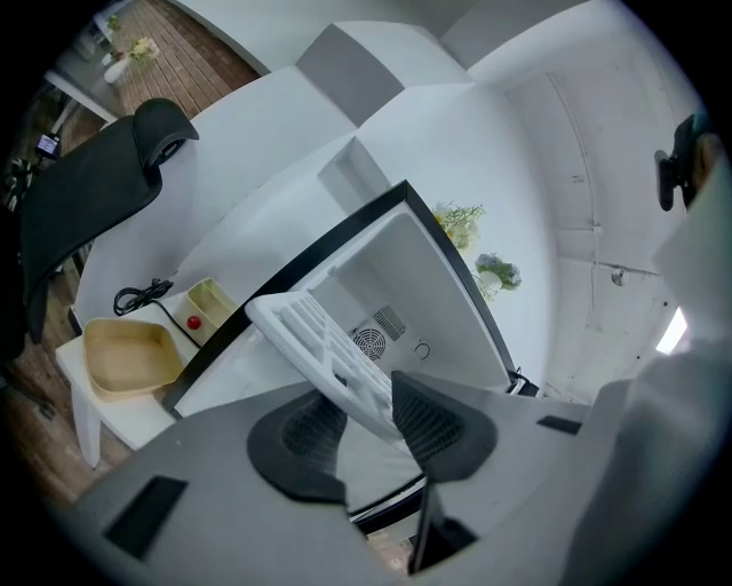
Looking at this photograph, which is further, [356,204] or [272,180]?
[356,204]

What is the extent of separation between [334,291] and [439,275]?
0.749 feet

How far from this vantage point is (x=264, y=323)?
0.245 feet

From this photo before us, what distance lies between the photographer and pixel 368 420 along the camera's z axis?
0.085m

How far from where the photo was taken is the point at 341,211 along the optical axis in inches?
24.85

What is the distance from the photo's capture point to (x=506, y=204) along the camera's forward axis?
789 mm

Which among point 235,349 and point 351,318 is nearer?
point 235,349

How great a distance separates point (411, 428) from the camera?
8.7 centimetres

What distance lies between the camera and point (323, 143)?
1.356 ft

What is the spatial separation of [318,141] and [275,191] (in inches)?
8.11

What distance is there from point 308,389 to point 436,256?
0.618 ft

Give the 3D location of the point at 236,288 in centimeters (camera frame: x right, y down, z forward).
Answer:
(-46.9, -0.5, 53.7)

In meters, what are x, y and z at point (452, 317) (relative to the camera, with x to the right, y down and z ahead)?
(0.137, 0.043, 0.255)

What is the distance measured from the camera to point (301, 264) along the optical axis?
0.528 ft

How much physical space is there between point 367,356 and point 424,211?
0.318m

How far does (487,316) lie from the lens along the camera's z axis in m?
0.213

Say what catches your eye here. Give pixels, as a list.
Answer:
- shelf [308,333]

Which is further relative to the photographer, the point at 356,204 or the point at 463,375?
the point at 356,204
